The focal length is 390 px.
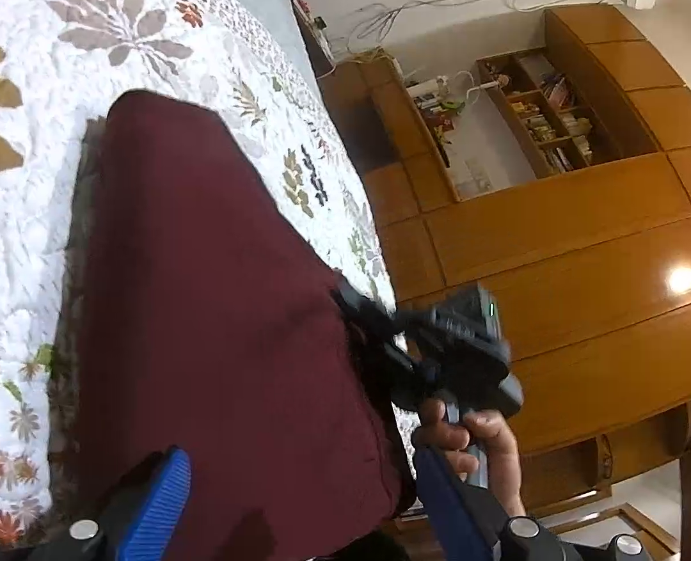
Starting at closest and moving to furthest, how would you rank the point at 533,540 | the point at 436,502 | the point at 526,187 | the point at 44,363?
the point at 533,540 < the point at 436,502 < the point at 44,363 < the point at 526,187

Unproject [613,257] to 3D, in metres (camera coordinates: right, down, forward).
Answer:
(1.182, -0.153, 1.443)

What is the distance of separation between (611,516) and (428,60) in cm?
440.9

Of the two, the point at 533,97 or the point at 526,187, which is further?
the point at 533,97

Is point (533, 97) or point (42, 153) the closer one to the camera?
point (42, 153)

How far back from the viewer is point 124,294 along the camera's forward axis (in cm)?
13.4

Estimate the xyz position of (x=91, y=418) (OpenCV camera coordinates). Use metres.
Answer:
(-0.088, 0.046, 0.110)

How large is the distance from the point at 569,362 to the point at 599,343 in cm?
15.8

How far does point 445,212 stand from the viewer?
1819 mm

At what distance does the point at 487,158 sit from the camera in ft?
8.021

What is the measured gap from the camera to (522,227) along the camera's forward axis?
1633mm

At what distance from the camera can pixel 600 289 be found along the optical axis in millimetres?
1431

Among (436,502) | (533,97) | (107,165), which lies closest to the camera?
(436,502)

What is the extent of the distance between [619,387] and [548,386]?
33.4cm

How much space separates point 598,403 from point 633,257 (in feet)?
2.147

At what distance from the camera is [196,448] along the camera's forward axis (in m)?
0.133

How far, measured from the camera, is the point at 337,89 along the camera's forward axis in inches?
88.17

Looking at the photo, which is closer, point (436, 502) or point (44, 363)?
point (436, 502)

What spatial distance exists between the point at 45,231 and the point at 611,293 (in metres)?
1.797

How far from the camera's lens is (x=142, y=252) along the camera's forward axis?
14.5 centimetres

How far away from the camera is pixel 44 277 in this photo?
122 mm

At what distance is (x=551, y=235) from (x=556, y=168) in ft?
2.882

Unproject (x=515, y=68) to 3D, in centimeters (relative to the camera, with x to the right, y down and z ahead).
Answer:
(123.6, -155.6, 234.8)
